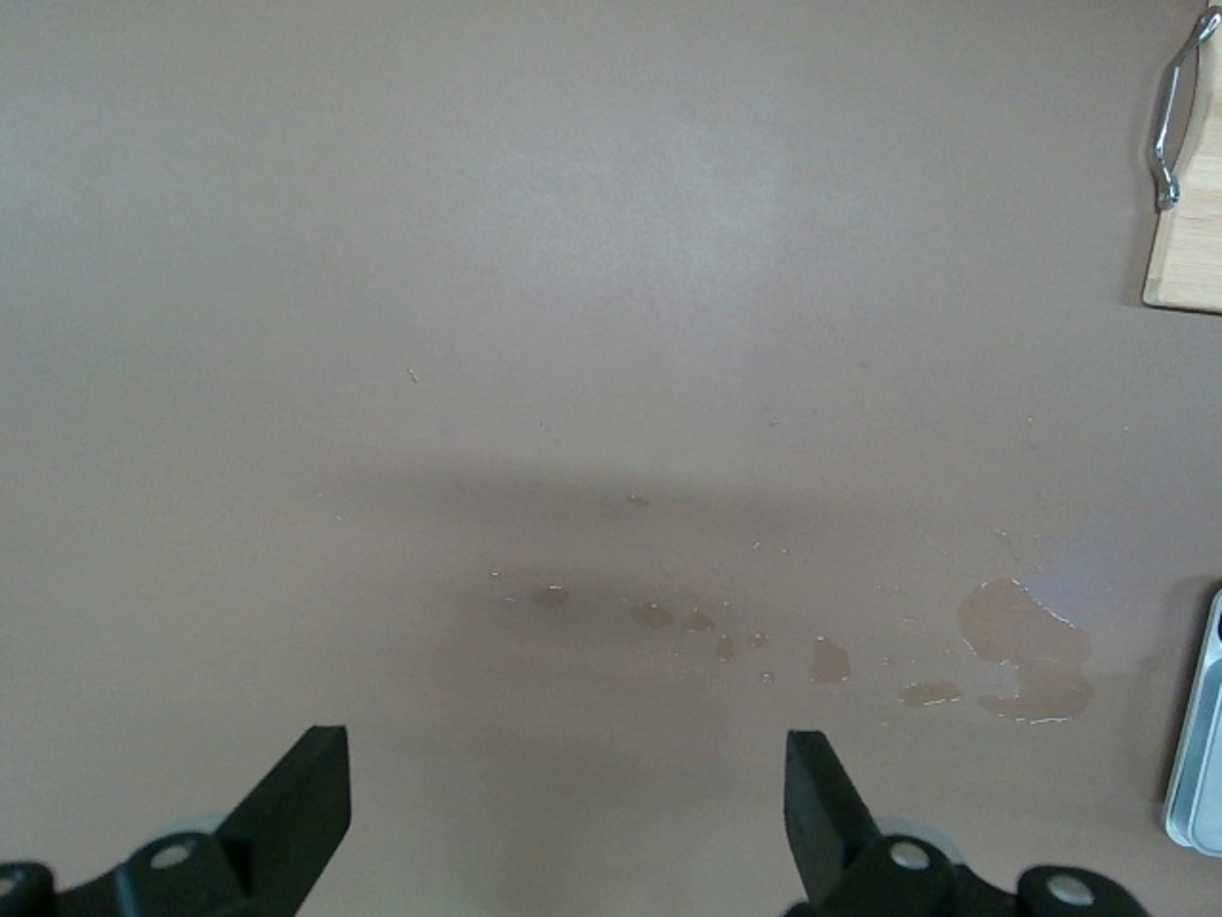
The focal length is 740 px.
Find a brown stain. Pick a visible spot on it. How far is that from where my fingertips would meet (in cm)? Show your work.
Where the fingertips would meet: at (570, 746), depth ≈ 16.4 cm
Brown stain: at (1007, 625), depth ≈ 53.3 cm
Ahead = object depth - fingertip depth = 53.3 - 16.4 = 36.9 cm
Right of the fingertips ≈ 29.4 cm
Down from the fingertips ≈ 5.3 cm
Distance = √(ahead² + right² + down²) = √(36.9² + 29.4² + 5.3²) = 47.5 cm
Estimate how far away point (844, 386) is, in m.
0.506
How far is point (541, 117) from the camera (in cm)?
48.0
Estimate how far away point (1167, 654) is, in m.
0.533
